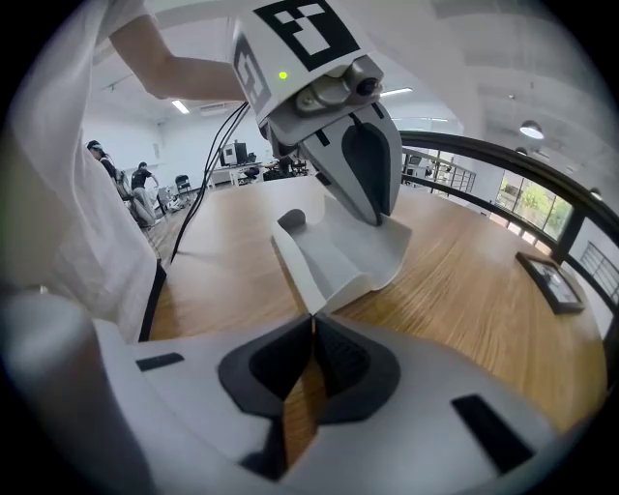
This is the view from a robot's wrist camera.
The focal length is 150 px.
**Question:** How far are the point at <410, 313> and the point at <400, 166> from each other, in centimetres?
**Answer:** 14.0cm.

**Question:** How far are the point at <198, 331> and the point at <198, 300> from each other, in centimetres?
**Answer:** 4.0cm.

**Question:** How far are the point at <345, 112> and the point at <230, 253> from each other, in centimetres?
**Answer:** 21.8cm.

